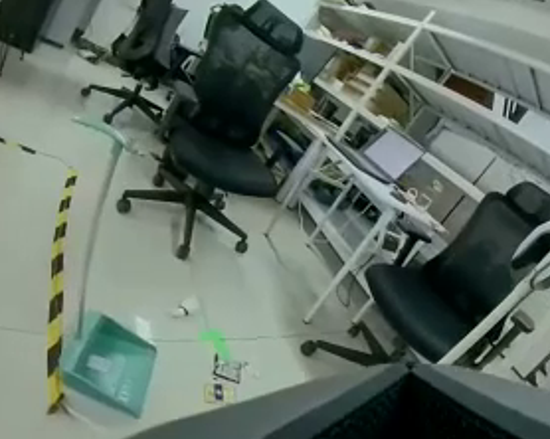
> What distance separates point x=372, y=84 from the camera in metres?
2.20 meters
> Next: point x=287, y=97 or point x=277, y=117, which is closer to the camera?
Point x=287, y=97
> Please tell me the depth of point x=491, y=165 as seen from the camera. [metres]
2.75 meters
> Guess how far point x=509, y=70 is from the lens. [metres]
1.47 meters
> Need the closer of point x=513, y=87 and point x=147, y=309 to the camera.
Point x=147, y=309
